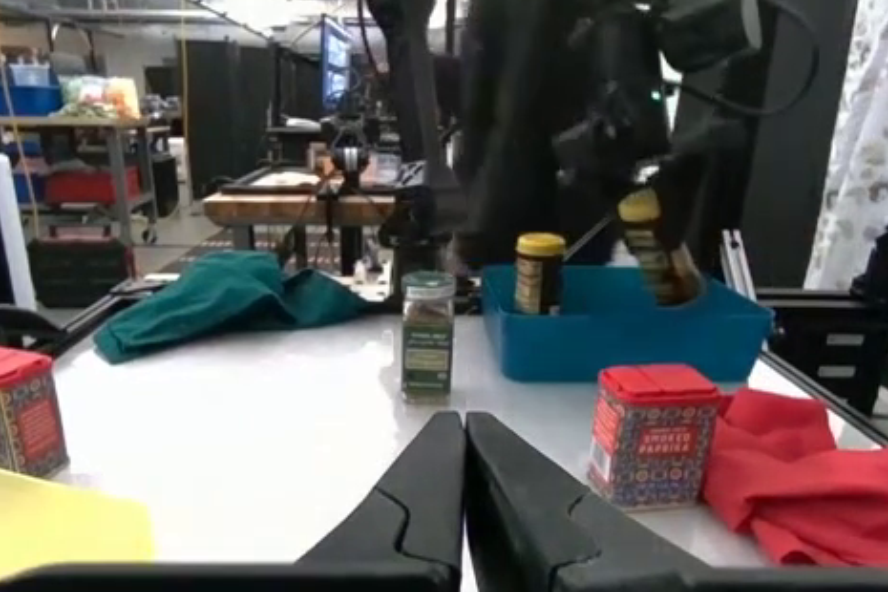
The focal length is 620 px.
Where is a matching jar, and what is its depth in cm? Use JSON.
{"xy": [539, 274], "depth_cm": 58.8}
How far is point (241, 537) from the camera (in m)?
0.379
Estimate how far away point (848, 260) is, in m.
3.002
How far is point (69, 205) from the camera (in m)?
4.653
